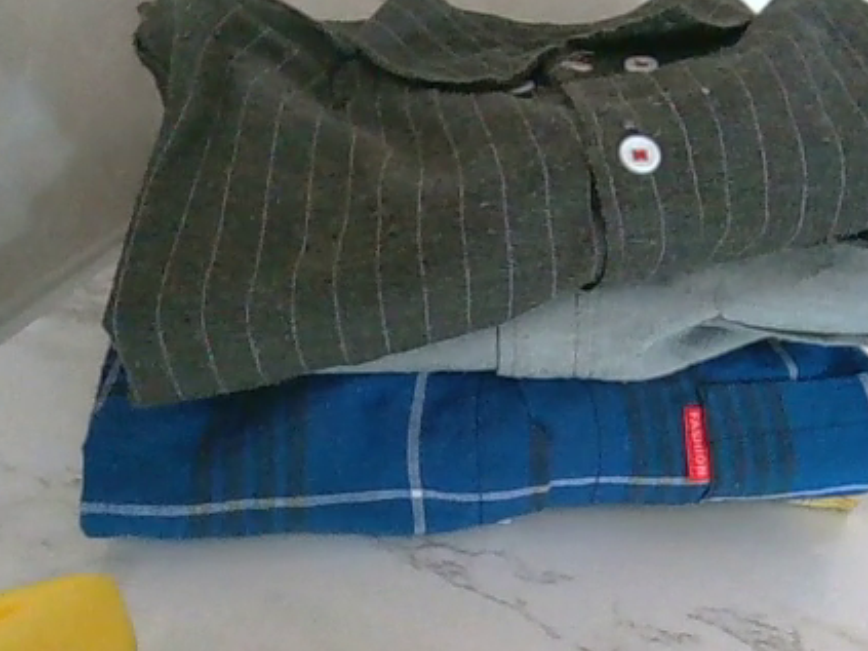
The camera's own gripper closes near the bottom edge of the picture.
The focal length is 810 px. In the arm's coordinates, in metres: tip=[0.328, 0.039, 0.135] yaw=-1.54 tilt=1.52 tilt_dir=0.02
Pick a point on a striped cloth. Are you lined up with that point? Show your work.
Striped cloth: at (436, 452)
Going straight down, the gripper lands: below the picture
Offset right in the picture ~ -0.017 m
Offset up in the picture ~ 0.138 m
Picture right, in the arm's axes = (cos(yaw), sin(yaw)) = (cos(-1.54), sin(-1.54)) = (0.031, -1.000)
Picture up, in the arm's axes = (-sin(yaw), cos(yaw)) = (1.000, 0.031)
Move = offset right * picture right + offset up * picture up = -0.017 * (0.031, -1.000) + 0.138 * (1.000, 0.031) = (0.137, 0.021) m
Goal = tip + move = (0.328, 0.039) + (0.137, 0.021) = (0.465, 0.060) m
Length of the move = sqrt(0.137**2 + 0.021**2) = 0.139 m
Lined up (within 0.02 m)? 0.139 >= 0.02, so no
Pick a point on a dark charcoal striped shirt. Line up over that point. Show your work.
Dark charcoal striped shirt: at (380, 185)
Going straight down, the gripper lands: below the picture
Offset right in the picture ~ -0.045 m
Offset up in the picture ~ 0.162 m
Picture right, in the arm's axes = (cos(yaw), sin(yaw)) = (cos(-1.54), sin(-1.54)) = (0.031, -1.000)
Picture up, in the arm's axes = (-sin(yaw), cos(yaw)) = (1.000, 0.031)
Move = offset right * picture right + offset up * picture up = -0.045 * (0.031, -1.000) + 0.162 * (1.000, 0.031) = (0.161, 0.050) m
Goal = tip + move = (0.328, 0.039) + (0.161, 0.050) = (0.489, 0.089) m
Length of the move = sqrt(0.161**2 + 0.050**2) = 0.169 m
Lined up before moving (within 0.02 m)? 0.169 >= 0.02, so no
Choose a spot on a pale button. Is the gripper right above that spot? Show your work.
Pale button: at (641, 155)
Going straight down, the gripper lands: below the picture
Offset right in the picture ~ 0.026 m
Offset up in the picture ~ 0.152 m
Picture right, in the arm's axes = (cos(yaw), sin(yaw)) = (cos(-1.54), sin(-1.54)) = (0.031, -1.000)
Picture up, in the arm's axes = (-sin(yaw), cos(yaw)) = (1.000, 0.031)
Move = offset right * picture right + offset up * picture up = 0.026 * (0.031, -1.000) + 0.152 * (1.000, 0.031) = (0.153, -0.021) m
Goal = tip + move = (0.328, 0.039) + (0.153, -0.021) = (0.481, 0.018) m
Length of the move = sqrt(0.153**2 + (-0.021)**2) = 0.154 m
Lined up (within 0.02 m)? 0.154 >= 0.02, so no
